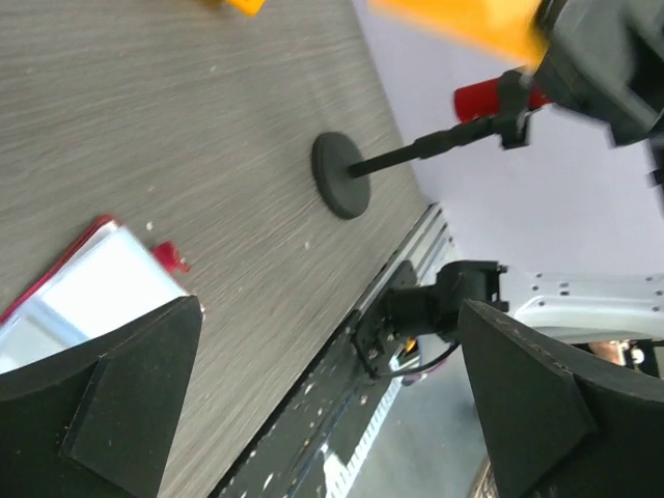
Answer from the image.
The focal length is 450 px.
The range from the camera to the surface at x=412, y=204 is 73.8 centimetres.
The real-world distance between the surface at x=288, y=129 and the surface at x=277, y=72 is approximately 6.5 centimetres.
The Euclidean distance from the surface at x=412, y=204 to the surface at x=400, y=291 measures 20.8 centimetres.
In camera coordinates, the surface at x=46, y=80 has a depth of 28.7 centimetres.
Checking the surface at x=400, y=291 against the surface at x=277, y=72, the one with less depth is the surface at x=277, y=72.
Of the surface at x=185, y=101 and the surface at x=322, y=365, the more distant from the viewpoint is the surface at x=322, y=365.
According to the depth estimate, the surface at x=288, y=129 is 49.4 centimetres from the camera.
